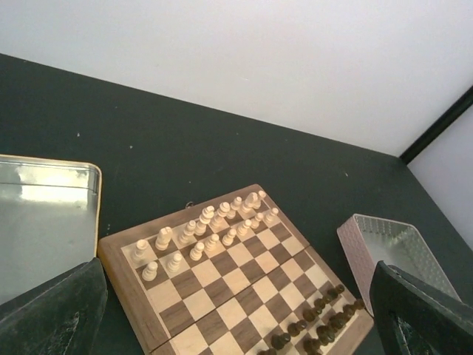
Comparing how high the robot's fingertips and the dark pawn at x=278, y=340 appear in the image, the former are higher.
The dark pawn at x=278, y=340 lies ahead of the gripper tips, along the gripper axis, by 5.9 in.
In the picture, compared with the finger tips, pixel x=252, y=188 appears higher.
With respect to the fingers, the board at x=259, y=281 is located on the right.
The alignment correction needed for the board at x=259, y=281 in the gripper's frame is 1.0 in right and 8.8 in down.
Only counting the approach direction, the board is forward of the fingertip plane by 8.8 in.
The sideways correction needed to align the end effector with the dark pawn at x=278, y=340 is 1.8 in right.
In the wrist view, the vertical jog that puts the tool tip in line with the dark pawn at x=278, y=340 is 9.6 in down.
